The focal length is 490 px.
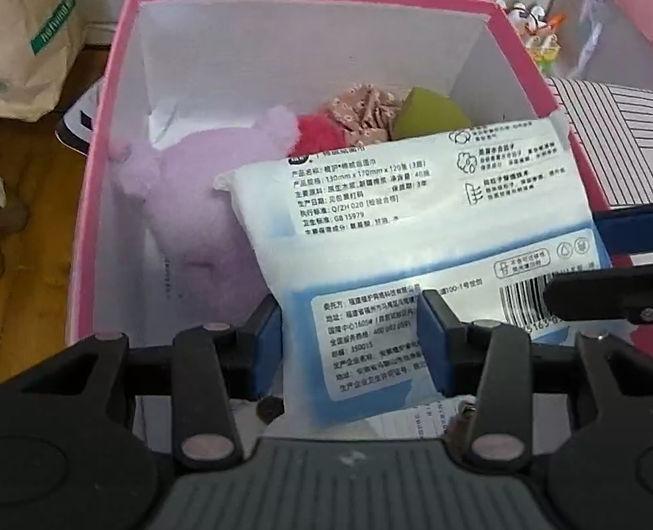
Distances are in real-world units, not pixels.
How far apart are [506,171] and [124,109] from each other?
167 millimetres

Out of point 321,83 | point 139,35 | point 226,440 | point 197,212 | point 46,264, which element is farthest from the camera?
point 46,264

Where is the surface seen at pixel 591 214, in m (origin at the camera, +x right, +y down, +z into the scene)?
(0.099, -0.016, 0.166)

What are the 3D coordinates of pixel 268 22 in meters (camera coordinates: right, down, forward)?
(-0.032, -0.126, 0.236)

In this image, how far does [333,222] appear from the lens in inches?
6.39

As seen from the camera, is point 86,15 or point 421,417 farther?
point 86,15

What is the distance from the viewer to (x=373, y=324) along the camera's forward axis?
0.16 metres

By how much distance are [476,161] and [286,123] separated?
108 millimetres

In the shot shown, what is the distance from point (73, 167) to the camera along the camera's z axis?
101.0 centimetres

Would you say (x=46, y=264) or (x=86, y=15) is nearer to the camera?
(x=46, y=264)

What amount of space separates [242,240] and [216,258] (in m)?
0.01

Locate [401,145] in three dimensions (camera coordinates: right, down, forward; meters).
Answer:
(0.026, -0.042, 0.169)

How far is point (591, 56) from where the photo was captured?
1.11 meters

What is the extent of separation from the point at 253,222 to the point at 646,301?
0.13 meters

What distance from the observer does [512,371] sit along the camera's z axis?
0.280ft

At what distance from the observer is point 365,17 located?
241mm

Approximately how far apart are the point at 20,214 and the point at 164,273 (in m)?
0.88

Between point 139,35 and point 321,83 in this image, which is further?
point 321,83

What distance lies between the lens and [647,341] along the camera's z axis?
0.559 ft

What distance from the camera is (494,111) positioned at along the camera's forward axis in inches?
10.20

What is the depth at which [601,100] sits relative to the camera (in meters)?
0.39

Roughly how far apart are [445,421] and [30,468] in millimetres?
221

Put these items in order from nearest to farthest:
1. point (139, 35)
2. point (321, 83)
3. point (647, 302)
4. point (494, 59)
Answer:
point (647, 302) < point (139, 35) < point (494, 59) < point (321, 83)
